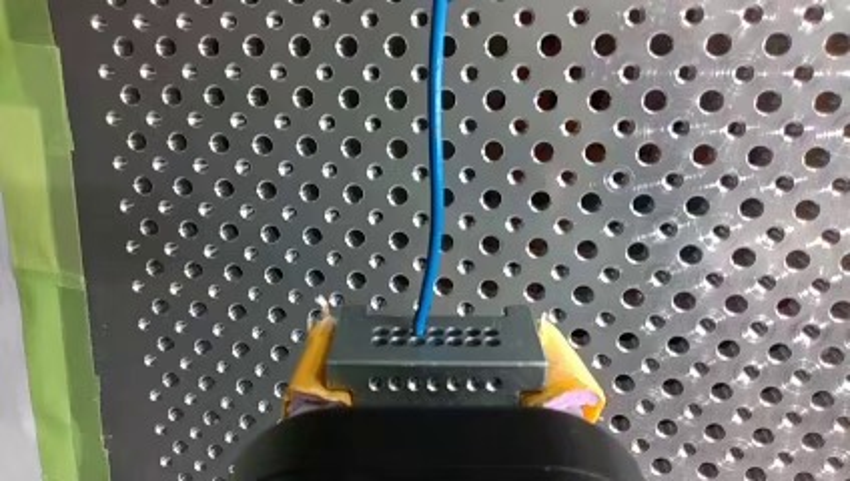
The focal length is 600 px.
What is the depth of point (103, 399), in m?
0.322
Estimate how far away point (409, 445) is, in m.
0.080
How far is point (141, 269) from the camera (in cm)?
29.3
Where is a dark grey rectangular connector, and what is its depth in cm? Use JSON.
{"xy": [476, 361], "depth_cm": 11.0}
